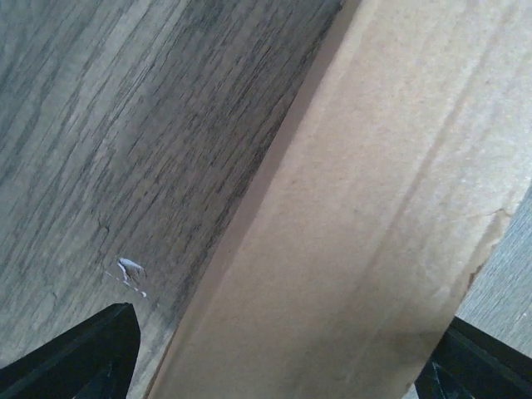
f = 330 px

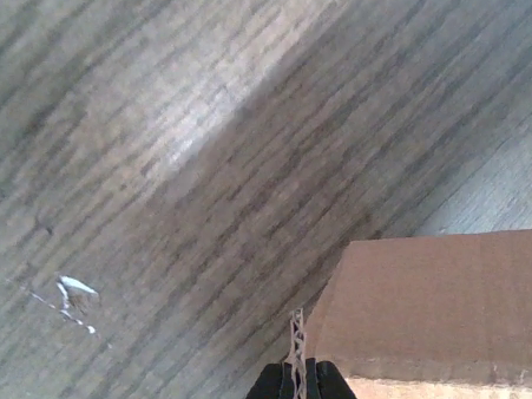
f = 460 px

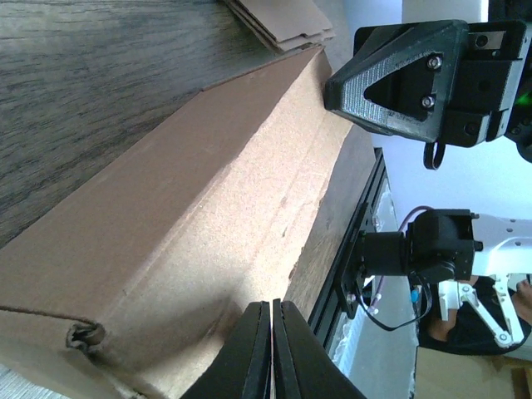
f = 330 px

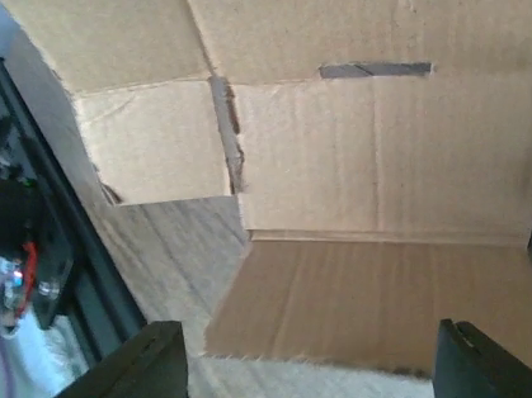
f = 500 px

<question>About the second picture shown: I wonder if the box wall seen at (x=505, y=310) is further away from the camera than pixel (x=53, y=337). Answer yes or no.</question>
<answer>no</answer>
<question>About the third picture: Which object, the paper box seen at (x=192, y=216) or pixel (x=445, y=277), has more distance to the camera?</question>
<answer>pixel (x=445, y=277)</answer>
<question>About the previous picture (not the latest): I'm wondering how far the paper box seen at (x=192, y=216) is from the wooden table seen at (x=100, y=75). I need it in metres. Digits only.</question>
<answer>0.122</answer>
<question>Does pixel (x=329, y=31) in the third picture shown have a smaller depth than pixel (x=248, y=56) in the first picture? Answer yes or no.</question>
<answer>no</answer>
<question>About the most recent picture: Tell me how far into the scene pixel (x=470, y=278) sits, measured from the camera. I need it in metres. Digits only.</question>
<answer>0.137</answer>
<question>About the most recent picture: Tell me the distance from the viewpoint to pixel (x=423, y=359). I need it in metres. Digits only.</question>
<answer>0.118</answer>
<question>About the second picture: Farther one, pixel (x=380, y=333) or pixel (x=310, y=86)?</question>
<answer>pixel (x=310, y=86)</answer>
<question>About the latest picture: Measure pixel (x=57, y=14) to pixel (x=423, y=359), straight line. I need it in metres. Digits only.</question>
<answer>0.123</answer>
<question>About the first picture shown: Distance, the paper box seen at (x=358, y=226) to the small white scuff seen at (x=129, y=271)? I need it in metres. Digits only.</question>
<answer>0.133</answer>
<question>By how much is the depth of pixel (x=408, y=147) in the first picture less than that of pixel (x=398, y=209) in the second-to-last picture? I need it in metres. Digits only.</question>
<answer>0.713</answer>
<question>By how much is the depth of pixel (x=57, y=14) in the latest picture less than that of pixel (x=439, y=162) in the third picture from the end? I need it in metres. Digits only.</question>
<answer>0.058</answer>
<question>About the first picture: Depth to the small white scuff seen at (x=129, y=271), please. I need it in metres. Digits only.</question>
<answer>0.164</answer>
